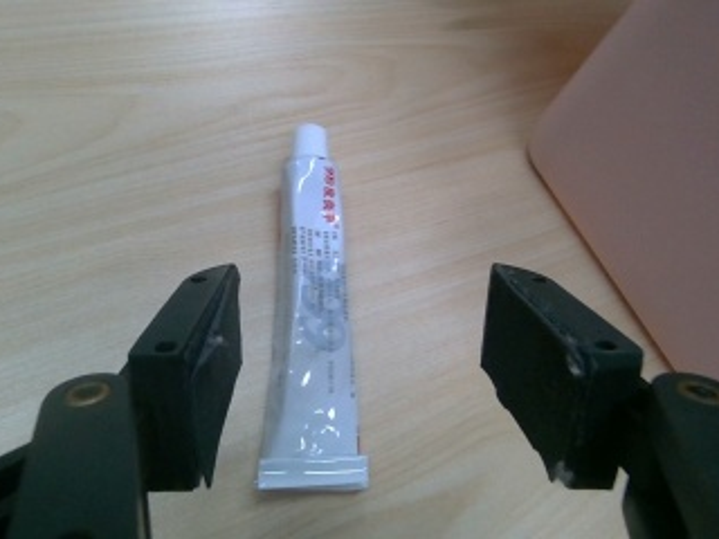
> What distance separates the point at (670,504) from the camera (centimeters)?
Looks like 6.2 centimeters.
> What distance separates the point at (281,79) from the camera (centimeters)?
Looks like 21.4 centimeters.
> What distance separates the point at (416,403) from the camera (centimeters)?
Looks like 16.8 centimeters.
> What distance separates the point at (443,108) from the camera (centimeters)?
Looks like 23.6 centimeters.
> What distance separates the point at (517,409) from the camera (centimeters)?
Looks like 9.1 centimeters.
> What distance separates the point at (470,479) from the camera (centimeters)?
Looks like 16.3 centimeters.
